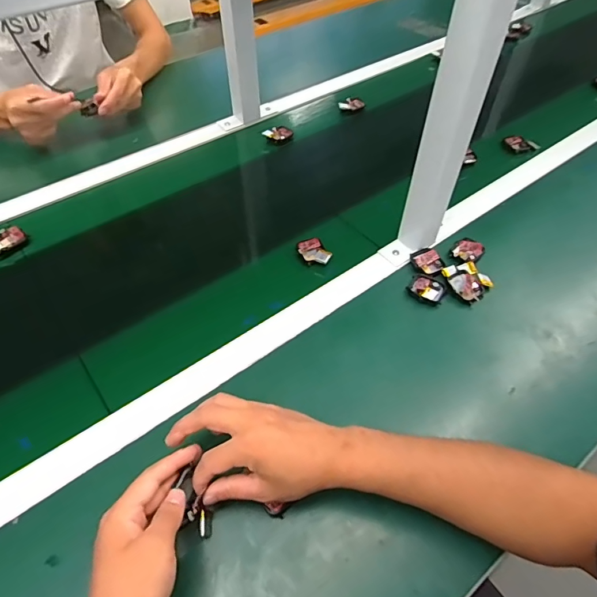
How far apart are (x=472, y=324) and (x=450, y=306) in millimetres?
33

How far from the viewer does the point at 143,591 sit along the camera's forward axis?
11.41 inches

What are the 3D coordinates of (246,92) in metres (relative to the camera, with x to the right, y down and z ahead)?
(-0.091, -0.365, 0.767)

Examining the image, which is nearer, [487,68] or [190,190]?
[487,68]

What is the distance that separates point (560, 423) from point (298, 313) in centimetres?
31.2

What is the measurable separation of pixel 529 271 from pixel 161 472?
0.52 m

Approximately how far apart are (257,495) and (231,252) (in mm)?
993

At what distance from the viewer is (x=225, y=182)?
119.7 cm

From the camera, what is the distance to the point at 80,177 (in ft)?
2.42

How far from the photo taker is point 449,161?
495 millimetres

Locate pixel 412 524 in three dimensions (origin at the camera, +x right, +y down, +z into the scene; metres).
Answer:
(0.104, 0.207, 0.395)

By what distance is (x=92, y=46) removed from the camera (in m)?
0.94

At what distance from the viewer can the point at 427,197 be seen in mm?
541

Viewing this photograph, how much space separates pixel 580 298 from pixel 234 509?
1.590 ft

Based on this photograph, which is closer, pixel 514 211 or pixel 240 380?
pixel 240 380

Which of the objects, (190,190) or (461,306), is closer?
(461,306)

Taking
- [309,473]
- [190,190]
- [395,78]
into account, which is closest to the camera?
[309,473]

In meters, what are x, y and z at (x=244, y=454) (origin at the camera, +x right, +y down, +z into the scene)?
(-0.045, 0.128, 0.355)

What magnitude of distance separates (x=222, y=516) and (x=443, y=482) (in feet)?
0.66

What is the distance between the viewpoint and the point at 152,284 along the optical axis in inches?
50.53

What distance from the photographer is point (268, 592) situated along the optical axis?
0.37 m

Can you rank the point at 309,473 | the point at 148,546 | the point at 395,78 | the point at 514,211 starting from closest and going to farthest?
the point at 148,546 < the point at 309,473 < the point at 514,211 < the point at 395,78

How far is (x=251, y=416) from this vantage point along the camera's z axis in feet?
1.22
